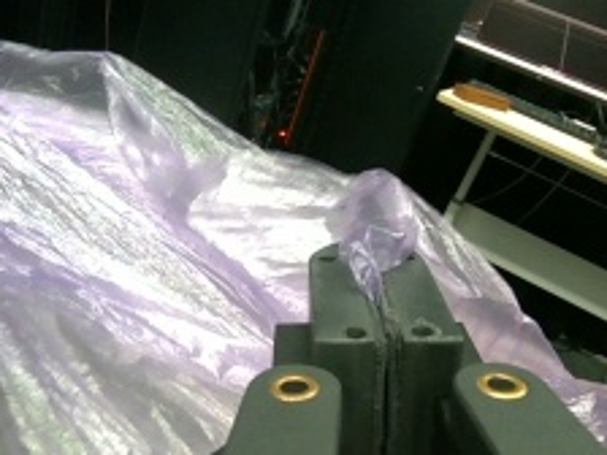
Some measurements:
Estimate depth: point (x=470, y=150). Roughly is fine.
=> 188 cm.
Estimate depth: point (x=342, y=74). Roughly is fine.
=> 194 cm.
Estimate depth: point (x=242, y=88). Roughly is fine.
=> 162 cm.
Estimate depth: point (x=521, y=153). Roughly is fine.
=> 191 cm.
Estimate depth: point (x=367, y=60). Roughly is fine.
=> 184 cm.
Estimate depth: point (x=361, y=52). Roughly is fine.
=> 186 cm.
